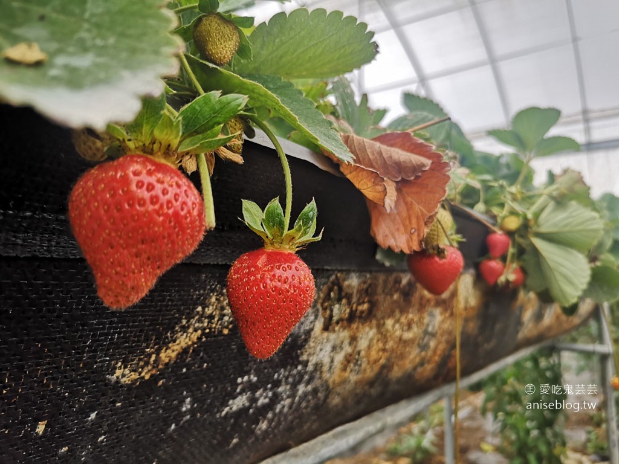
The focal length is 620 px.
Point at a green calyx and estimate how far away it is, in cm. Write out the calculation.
Position in the image: (278, 226)
Opposite edges: (242, 215), (321, 235)
Span in pixels = √((321 - 242)² + (235 - 215)²) = 81 px
Actual span ≈ 2.9 cm
Distance = focal length · actual span / span in pixels = 620 · 2.9 / 81 = 22.2 cm
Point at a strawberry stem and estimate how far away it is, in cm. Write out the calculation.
Position in the image: (202, 158)
Opposite edges: (183, 53), (211, 228)
Span in pixels = √((211 - 183)² + (228 - 53)²) = 177 px
Actual span ≈ 5.1 cm
Distance = focal length · actual span / span in pixels = 620 · 5.1 / 177 = 17.9 cm
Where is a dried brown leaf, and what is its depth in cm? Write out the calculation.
Position in the image: (399, 184)
Opposite edges: (383, 135), (416, 250)
Span in pixels = √((416 - 383)² + (250 - 135)²) = 120 px
Actual span ≈ 5.4 cm
Distance = focal length · actual span / span in pixels = 620 · 5.4 / 120 = 27.9 cm
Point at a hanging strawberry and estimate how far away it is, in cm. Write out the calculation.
Position in the image: (274, 269)
Opposite edges: (262, 357), (272, 132)
Span in pixels = √((272 - 262)² + (357 - 132)²) = 225 px
Actual span ≈ 7.7 cm
Distance = focal length · actual span / span in pixels = 620 · 7.7 / 225 = 21.2 cm
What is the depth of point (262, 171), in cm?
25.7
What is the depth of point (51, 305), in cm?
20.6
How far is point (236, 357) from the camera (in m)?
0.279
